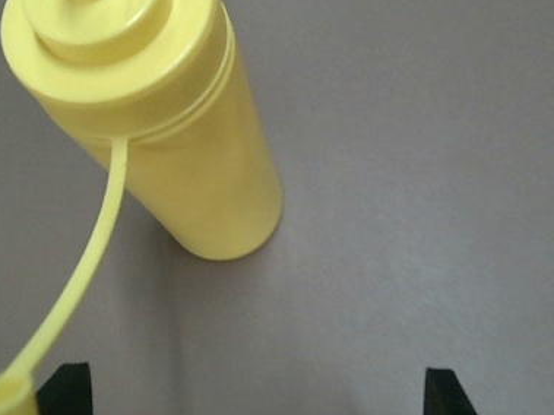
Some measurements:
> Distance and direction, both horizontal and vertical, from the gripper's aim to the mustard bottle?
Before approaching the mustard bottle, the arm must first move 1.4 inches to the left and 3.8 inches up.
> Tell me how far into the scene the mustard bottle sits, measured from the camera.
The distance between the camera and the mustard bottle comes out to 5.6 inches.
